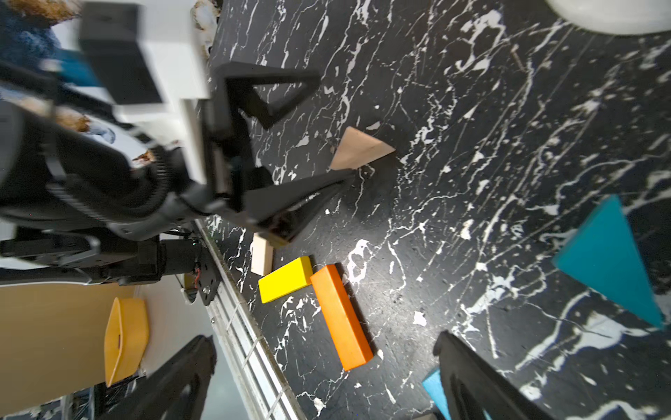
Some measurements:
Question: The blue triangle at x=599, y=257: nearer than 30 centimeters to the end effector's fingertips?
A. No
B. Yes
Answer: B

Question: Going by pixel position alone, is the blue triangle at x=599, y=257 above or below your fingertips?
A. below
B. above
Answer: B

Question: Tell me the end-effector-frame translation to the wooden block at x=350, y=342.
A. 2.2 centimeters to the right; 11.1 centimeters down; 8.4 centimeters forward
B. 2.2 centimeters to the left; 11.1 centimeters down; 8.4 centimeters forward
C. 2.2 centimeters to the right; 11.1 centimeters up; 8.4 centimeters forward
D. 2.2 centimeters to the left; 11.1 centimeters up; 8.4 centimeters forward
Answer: A

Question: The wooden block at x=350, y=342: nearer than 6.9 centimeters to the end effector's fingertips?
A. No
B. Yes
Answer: A

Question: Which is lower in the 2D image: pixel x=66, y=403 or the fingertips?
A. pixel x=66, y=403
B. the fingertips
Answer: A

